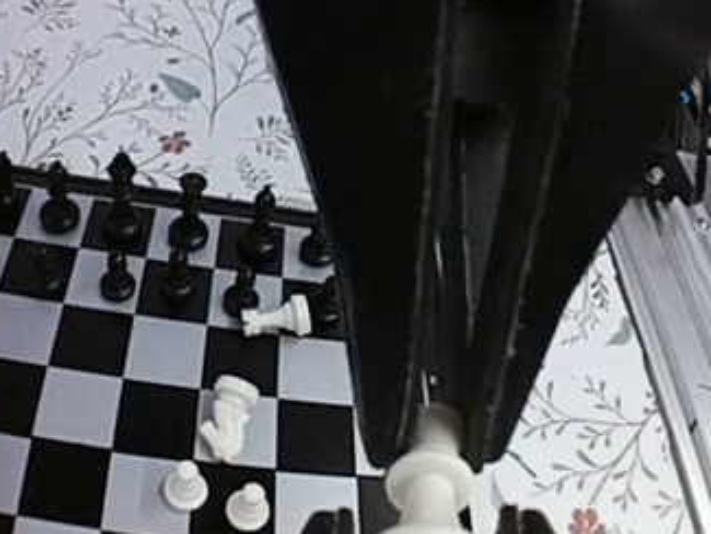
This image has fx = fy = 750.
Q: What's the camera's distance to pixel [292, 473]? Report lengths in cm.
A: approximately 28.2 cm
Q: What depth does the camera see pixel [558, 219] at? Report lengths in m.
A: approximately 0.089 m
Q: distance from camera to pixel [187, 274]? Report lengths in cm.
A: approximately 32.5 cm
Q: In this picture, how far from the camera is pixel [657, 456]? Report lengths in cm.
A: approximately 34.0 cm
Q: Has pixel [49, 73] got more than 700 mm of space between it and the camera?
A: nope
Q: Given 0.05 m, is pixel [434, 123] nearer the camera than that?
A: nope
